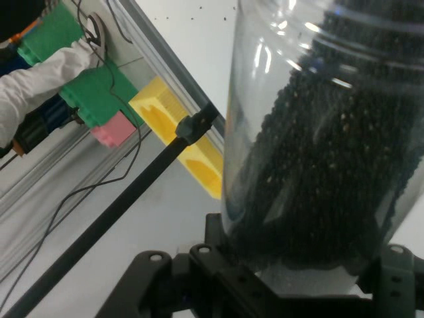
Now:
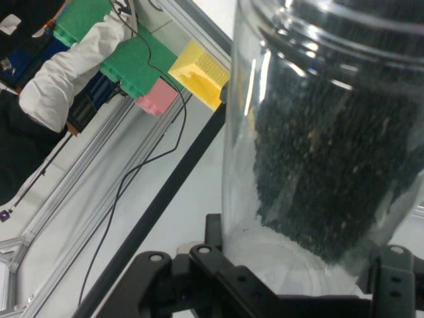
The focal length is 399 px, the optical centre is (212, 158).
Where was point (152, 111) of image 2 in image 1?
[107, 142]
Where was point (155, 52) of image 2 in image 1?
[119, 85]
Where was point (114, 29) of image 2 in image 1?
[81, 56]
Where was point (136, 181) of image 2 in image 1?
[78, 211]
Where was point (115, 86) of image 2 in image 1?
[72, 112]
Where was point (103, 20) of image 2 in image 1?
[70, 46]
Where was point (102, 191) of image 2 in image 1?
[38, 217]
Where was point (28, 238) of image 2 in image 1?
out of view
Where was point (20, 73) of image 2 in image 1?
out of view
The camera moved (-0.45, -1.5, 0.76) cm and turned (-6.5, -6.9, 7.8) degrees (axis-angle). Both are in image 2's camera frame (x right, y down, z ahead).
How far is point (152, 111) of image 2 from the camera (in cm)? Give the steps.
Same point in image 1: (107, 142)
Lens distortion: small
With the camera's turn undone = (107, 142) rotated by (6.5, 6.9, -7.8) degrees = (152, 108)
Parallax in y = 108 − 111 = -3 px, too small to triangulate
Depth by eye ≈ 231.4 cm
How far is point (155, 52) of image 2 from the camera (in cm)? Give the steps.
Same point in image 1: (119, 85)
Lens distortion: small
With the camera's turn undone = (119, 85) rotated by (6.5, 6.9, -7.8) degrees = (155, 50)
Parallax in y = 50 − 52 = -2 px, too small to triangulate
Depth by eye ≈ 225.6 cm
